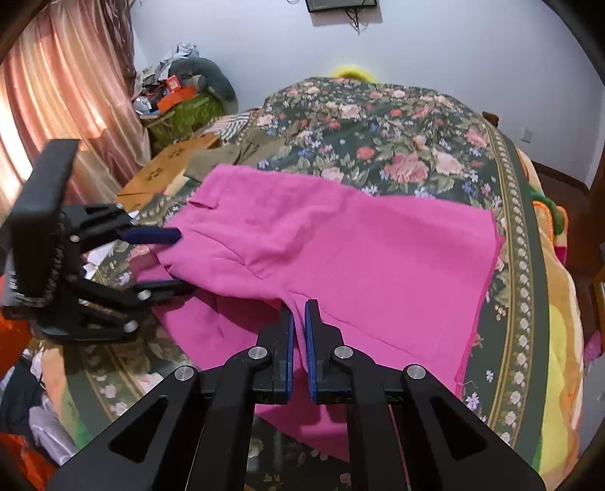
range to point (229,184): 10.7 in
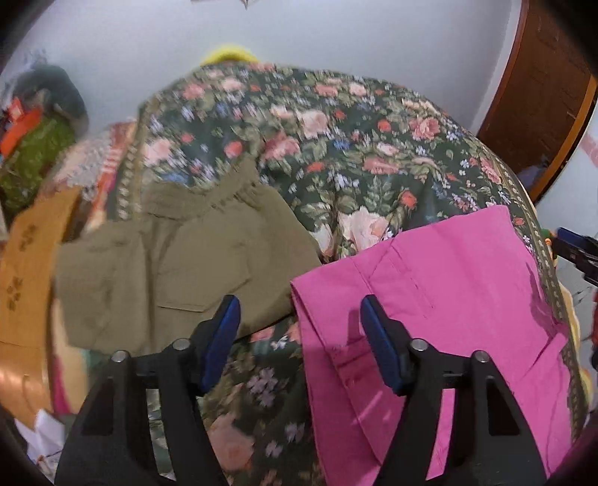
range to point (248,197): 9.5 in
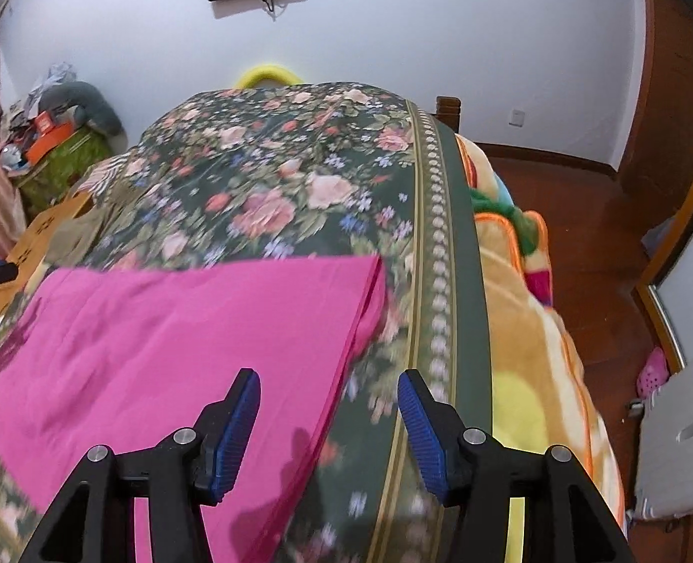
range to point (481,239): 11.4 in
